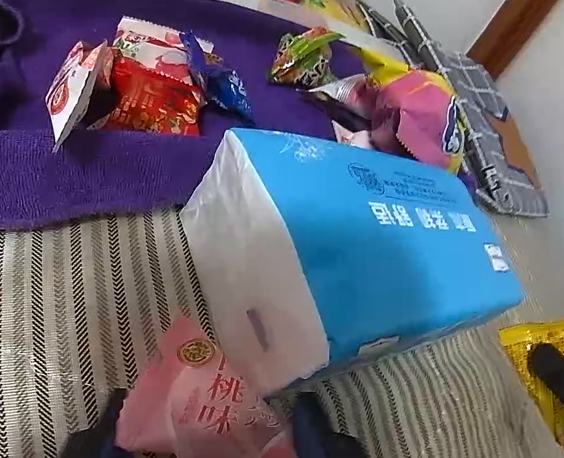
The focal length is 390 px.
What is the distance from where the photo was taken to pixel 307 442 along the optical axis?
0.092 metres

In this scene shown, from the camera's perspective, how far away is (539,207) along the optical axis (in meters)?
0.476

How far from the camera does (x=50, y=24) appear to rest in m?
0.219

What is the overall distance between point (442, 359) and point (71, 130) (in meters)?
0.212

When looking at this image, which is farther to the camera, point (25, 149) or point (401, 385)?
point (401, 385)

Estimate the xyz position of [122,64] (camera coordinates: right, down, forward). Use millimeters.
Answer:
(-82, -95, 187)

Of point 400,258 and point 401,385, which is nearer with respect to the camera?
point 400,258

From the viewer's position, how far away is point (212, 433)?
95 millimetres

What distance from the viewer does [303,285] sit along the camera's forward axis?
10.2 centimetres

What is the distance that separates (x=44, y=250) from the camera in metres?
0.128

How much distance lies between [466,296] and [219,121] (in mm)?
161

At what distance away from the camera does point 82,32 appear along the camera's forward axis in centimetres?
22.7

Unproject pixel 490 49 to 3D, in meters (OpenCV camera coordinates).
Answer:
(0.419, -0.368, 0.626)

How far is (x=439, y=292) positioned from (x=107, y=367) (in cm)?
11.9

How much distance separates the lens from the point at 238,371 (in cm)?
12.9

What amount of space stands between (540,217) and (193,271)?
21.37 inches

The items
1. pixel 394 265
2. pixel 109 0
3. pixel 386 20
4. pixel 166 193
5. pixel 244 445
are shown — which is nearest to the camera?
pixel 244 445

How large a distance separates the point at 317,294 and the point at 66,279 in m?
0.092

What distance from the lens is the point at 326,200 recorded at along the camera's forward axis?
124 millimetres

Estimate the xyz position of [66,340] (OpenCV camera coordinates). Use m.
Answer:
(-0.073, 0.036, 0.112)

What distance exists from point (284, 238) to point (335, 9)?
437 mm

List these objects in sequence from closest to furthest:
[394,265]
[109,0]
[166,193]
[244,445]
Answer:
1. [244,445]
2. [394,265]
3. [166,193]
4. [109,0]

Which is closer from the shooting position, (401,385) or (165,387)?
(165,387)
